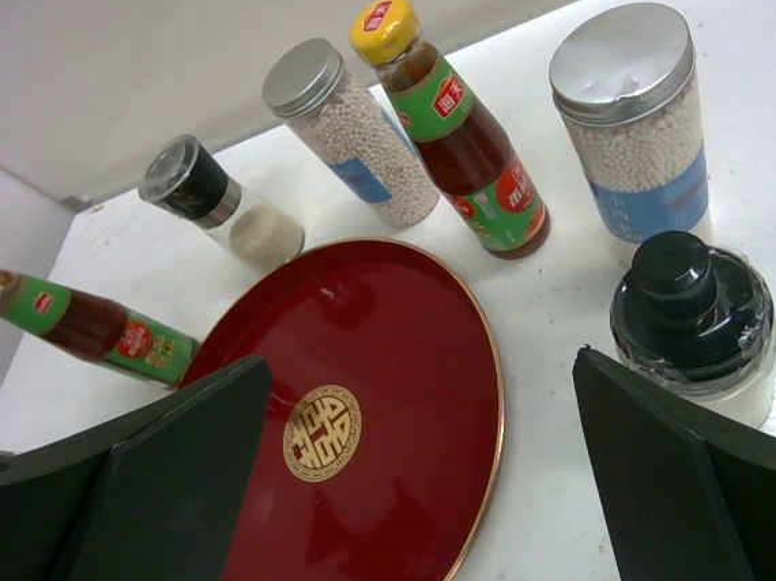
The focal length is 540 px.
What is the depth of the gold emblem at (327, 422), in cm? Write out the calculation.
Actual size: about 7.0 cm
Opposite edges: (300, 478), (344, 389)
Apparent size = sqrt((344 - 300)^2 + (478 - 389)^2) = 99 px
Distance from the camera = focal length * actual size / apparent size = 540 * 7.0 / 99 = 38.2 cm
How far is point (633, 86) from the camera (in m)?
0.212
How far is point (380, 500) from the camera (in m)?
0.345
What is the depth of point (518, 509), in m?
0.306
